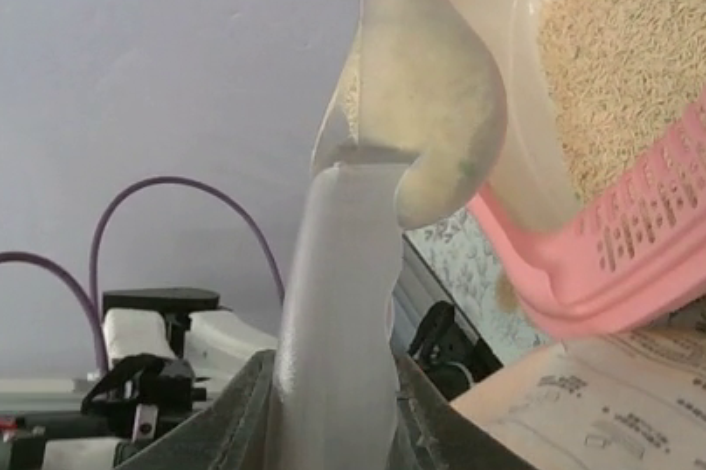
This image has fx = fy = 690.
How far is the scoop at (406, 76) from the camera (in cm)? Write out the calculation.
Physical span ≈ 4.0 cm
Endpoints: (344, 63), (503, 97)
Apparent span = √((503 - 344)² + (97 - 63)²) = 163 px
Depth = focal length · physical span / apparent span = 690 · 4.0 / 163 = 16.9 cm
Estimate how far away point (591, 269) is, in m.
0.35
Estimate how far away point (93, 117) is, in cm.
70.7
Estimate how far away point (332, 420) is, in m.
0.12
